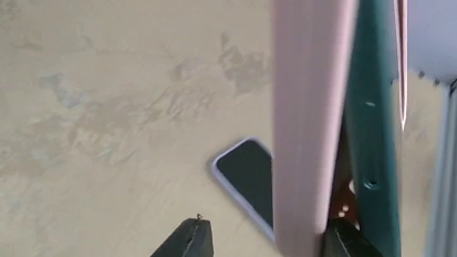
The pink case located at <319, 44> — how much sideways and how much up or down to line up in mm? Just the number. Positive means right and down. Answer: [7, -51]
